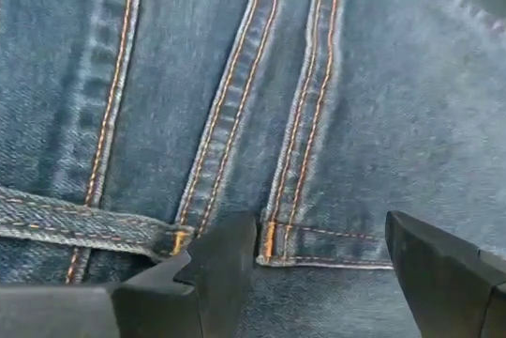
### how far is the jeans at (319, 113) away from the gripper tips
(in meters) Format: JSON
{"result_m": 0.052}

